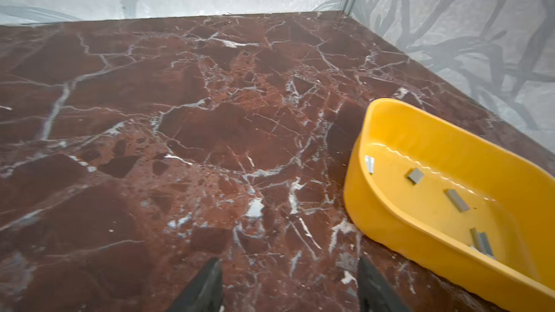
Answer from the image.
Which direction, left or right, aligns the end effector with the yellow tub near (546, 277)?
right
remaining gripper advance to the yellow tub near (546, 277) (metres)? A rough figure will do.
0.08 metres
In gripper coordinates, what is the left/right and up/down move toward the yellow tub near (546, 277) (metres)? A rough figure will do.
right: 0.26 metres, down: 0.13 metres
